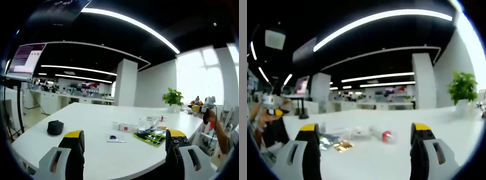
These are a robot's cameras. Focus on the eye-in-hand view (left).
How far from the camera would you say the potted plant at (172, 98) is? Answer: About 39.2 in from the camera.
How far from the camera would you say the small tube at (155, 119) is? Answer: About 17.0 in from the camera.
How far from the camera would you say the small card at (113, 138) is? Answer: About 9.4 in from the camera.
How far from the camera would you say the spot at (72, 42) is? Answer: About 77.0 in from the camera.
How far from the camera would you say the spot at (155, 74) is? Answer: About 130.5 in from the camera.
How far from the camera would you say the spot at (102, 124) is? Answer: About 14.5 in from the camera.
